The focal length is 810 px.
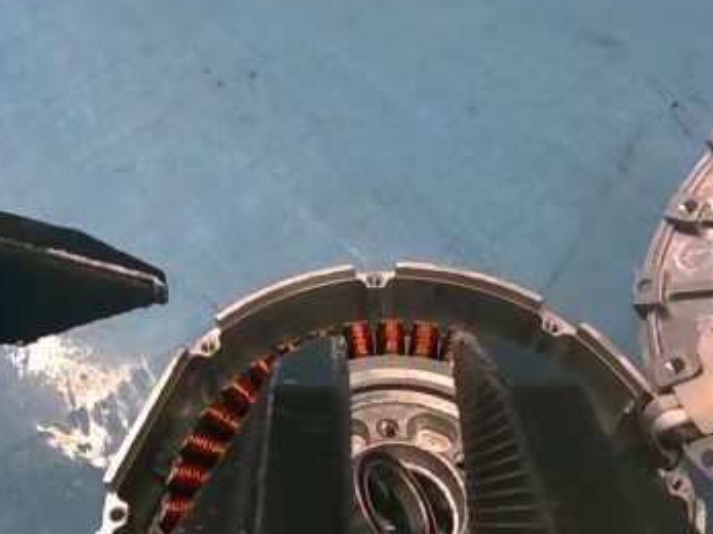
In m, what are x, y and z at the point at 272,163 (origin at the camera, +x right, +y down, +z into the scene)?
(-0.025, -0.031, 0.238)

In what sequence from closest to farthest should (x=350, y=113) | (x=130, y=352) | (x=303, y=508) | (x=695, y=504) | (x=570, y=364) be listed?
1. (x=303, y=508)
2. (x=695, y=504)
3. (x=570, y=364)
4. (x=130, y=352)
5. (x=350, y=113)

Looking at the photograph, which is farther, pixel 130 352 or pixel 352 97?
pixel 352 97

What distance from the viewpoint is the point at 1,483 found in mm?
178

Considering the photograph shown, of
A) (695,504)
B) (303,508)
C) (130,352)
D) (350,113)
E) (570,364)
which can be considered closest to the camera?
(303,508)

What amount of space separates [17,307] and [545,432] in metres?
0.104

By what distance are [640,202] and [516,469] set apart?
0.536 feet

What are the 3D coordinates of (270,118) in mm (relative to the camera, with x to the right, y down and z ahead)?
(-27, -46, 250)

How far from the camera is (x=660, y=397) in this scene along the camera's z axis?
5.50 inches

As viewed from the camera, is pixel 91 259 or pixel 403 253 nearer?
pixel 91 259

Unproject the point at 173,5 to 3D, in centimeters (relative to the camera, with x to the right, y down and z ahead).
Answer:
(-6.6, -9.5, 28.8)

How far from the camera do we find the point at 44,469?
0.180m

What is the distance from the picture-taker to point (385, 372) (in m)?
0.154

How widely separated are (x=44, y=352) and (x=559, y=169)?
148 millimetres

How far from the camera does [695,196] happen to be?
15.9cm

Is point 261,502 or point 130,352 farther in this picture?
point 130,352

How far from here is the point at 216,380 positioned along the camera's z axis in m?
0.153

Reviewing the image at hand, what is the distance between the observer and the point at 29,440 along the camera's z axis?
0.184 meters

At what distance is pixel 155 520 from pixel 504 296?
7.7 centimetres

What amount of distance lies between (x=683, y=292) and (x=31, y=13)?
246 millimetres

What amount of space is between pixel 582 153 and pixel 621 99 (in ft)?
0.089

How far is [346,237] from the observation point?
0.721 feet

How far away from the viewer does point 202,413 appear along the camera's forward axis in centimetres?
15.2
